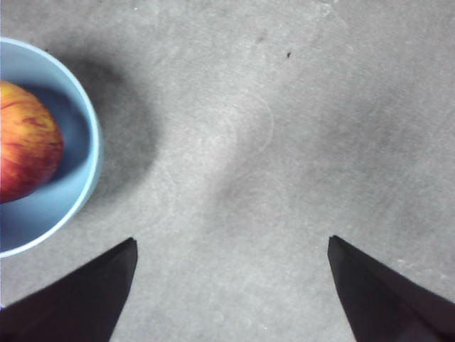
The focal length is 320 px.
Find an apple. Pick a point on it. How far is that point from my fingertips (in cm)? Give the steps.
Where the fingertips would meet: pixel (235, 247), depth ≈ 12.3 cm
Apple: pixel (32, 138), depth ≈ 17.4 cm
Ahead = object depth - fingertip depth = 17.4 - 12.3 = 5.1 cm
Right of the fingertips ≈ -10.9 cm
Down from the fingertips ≈ -4.7 cm
Distance = √(ahead² + right² + down²) = √(5.1² + (-10.9)² + (-4.7)²) = 12.9 cm
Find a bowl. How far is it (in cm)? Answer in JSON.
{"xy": [30, 219], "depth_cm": 19.9}
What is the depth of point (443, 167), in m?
0.250
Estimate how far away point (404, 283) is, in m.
0.085
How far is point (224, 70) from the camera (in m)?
0.241
